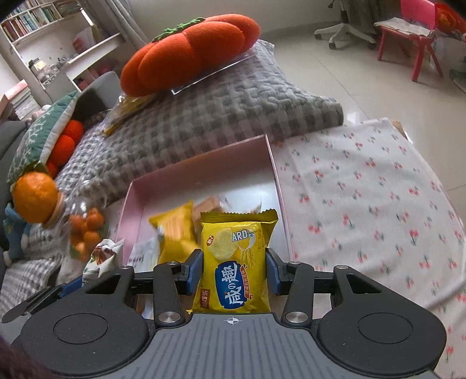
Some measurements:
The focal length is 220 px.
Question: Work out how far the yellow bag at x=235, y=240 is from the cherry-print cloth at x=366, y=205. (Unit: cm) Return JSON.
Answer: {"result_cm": 19.5}

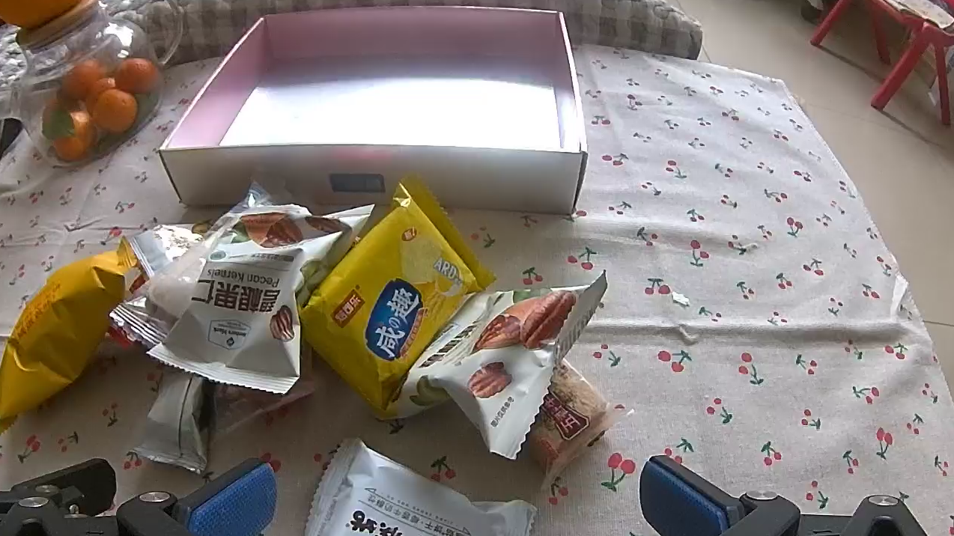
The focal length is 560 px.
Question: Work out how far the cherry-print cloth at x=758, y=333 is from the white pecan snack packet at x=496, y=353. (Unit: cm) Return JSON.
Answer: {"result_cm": 16.2}

